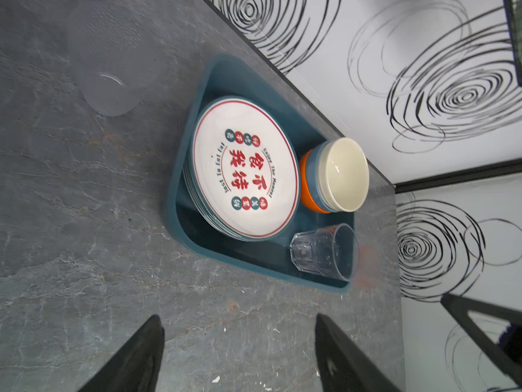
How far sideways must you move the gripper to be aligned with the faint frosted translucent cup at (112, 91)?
From here, 149 mm to the left.

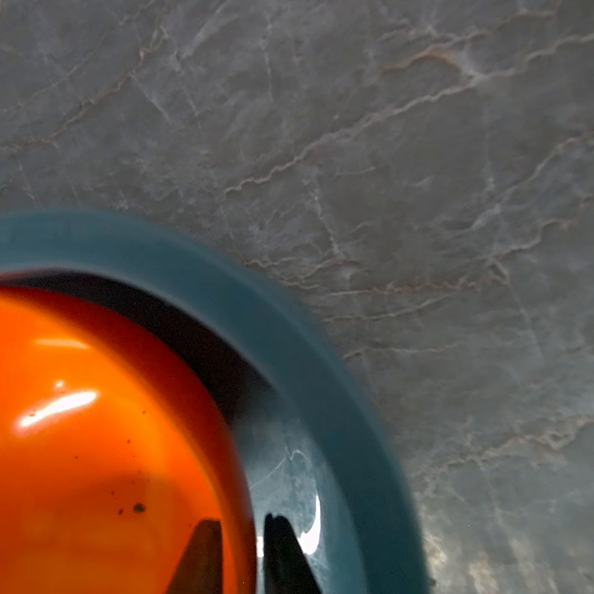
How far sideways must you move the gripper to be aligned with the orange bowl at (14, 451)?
From here, 71 mm to the left.

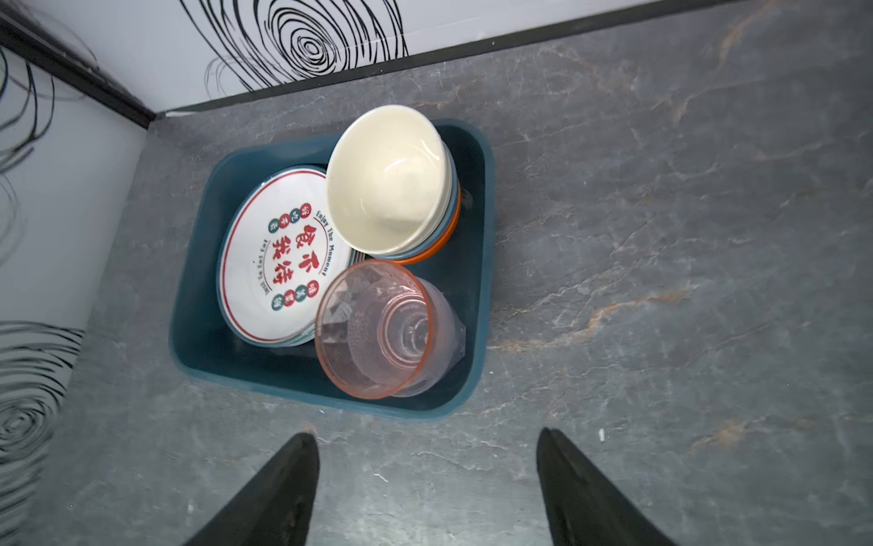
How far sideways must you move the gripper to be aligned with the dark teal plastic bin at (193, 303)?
From here, 271 mm to the left.

